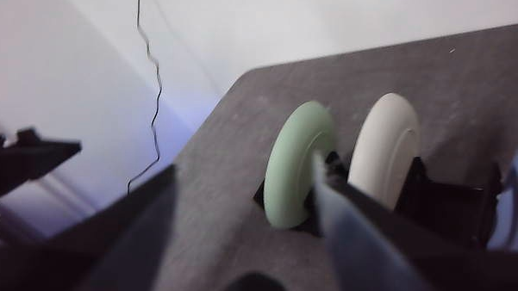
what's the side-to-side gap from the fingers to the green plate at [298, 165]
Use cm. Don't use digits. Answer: right: seven centimetres
